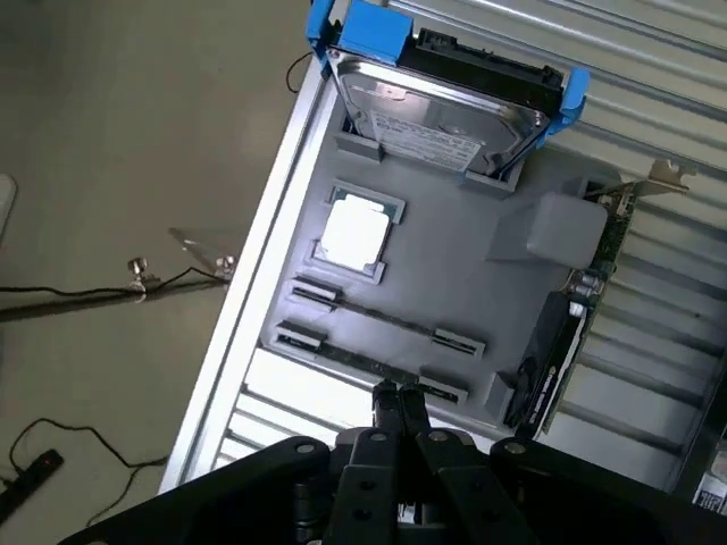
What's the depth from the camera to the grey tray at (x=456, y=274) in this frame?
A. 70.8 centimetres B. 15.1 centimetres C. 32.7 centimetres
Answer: C
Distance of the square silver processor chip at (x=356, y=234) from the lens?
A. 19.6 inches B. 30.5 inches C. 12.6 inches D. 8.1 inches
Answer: C
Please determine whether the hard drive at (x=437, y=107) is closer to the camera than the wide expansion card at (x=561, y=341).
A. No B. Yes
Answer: B
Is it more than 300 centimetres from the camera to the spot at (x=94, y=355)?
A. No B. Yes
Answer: A
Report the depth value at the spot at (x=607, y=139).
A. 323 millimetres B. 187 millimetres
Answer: A
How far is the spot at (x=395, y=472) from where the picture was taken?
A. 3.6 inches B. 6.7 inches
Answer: A
